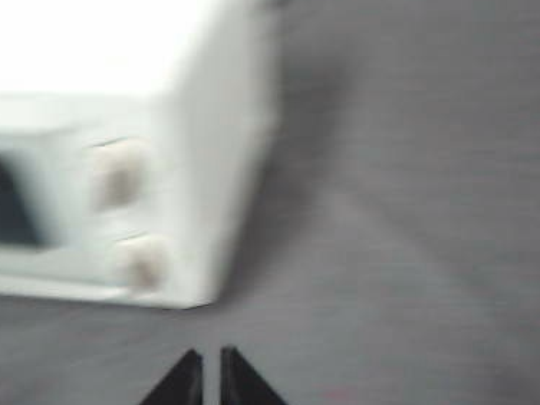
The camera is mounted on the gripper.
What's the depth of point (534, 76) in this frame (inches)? 25.0 inches
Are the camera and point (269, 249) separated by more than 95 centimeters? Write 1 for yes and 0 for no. 0
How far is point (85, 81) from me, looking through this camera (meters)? 0.324 meters
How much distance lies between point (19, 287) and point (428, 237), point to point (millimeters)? 307 millimeters
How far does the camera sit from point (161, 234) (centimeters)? 38.5 centimeters
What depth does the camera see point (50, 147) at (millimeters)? 348 millimeters
